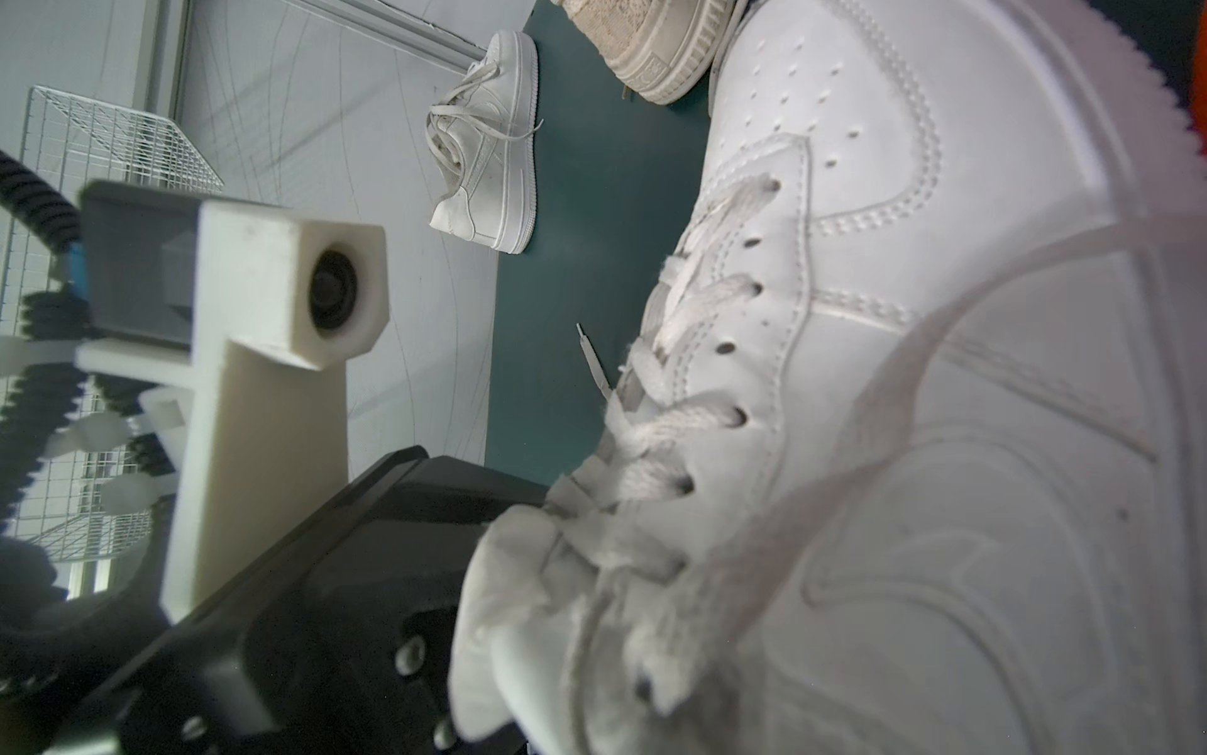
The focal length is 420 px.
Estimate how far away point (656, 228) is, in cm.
26.9
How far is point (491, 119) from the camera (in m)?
0.467
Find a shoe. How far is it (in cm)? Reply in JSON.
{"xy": [484, 119], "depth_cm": 46.3}
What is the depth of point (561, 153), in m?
0.416
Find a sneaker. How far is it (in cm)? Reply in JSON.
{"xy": [655, 40], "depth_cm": 23.2}
